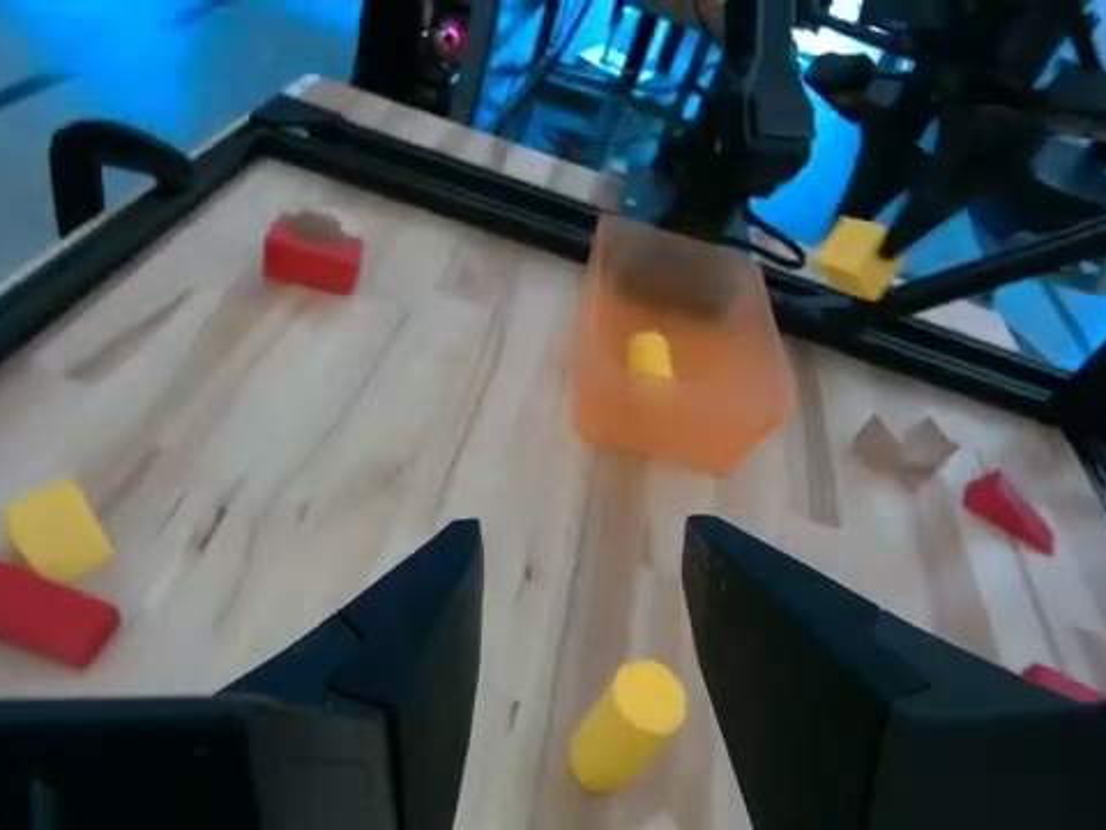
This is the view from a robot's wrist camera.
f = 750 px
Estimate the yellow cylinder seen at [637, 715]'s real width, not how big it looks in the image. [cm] 2.8
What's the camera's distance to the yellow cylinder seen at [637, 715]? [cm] 27.9
